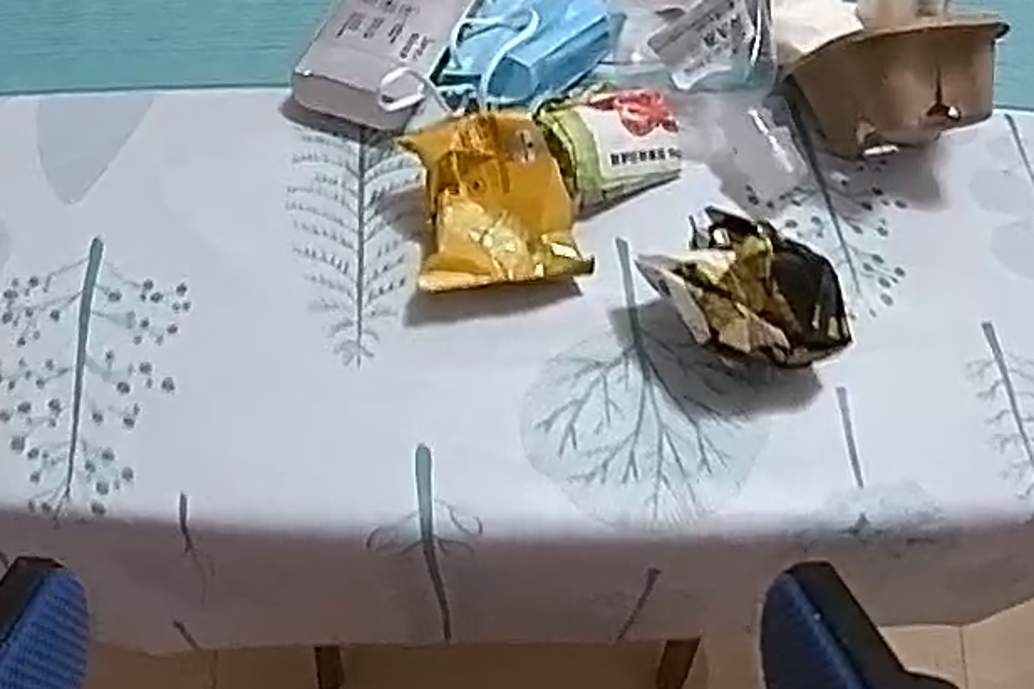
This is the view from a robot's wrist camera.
[request] To bring the yellow snack packet to the brown paper bowl at (897, 64), is the motion to the right or to the left in the image?
[reply] Right
[request] What camera-frame translation would place the blue face mask at (528, 47) exactly where the yellow snack packet at (500, 210) is (left/right, up/down, forward/back)?
[reply] Left: 0.7in, down: 3.2in and back: 1.9in
[request] Left or right: which way does the yellow snack packet travel to reach the crumpled dark-and-gold wrapper in this shot?
[reply] Right
[request] Robot gripper fingers open to 4.7in: is the yellow snack packet too wide to fit between them?
[reply] No
[request] Direction in the image for moving the crumpled dark-and-gold wrapper to the blue face mask? Answer up or down.
[reply] Up
[request] The brown paper bowl at (897, 64) remains still. In the picture, must the crumpled dark-and-gold wrapper travel down or up to get to it?
[reply] Up
